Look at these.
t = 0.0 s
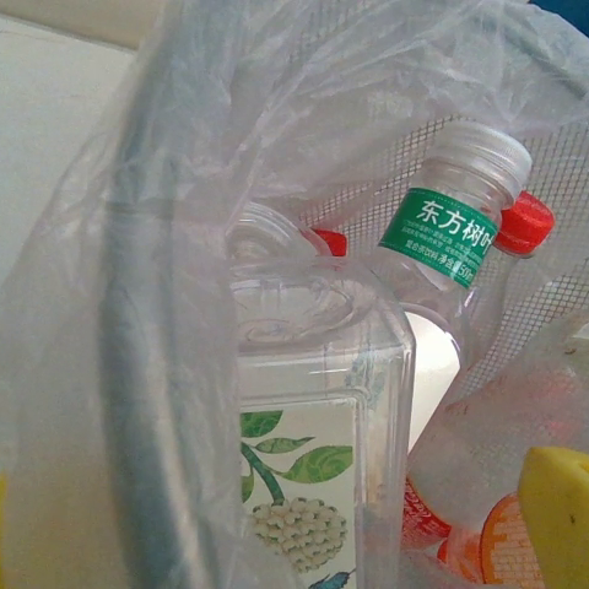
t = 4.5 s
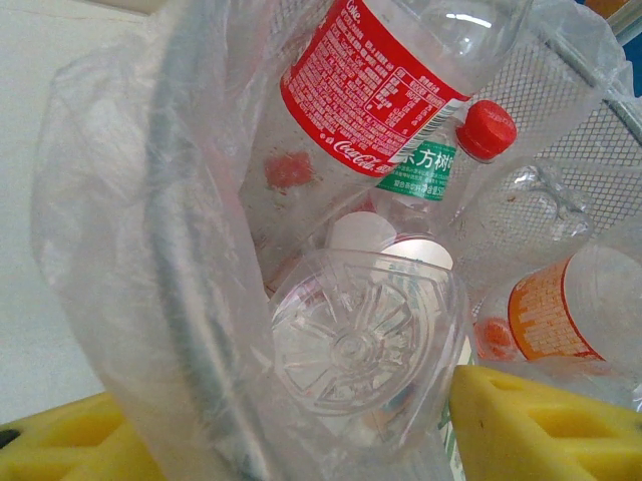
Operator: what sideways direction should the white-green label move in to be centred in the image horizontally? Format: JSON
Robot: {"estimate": "left"}
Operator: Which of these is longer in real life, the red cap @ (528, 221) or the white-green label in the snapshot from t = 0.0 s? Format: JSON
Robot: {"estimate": "white-green label"}
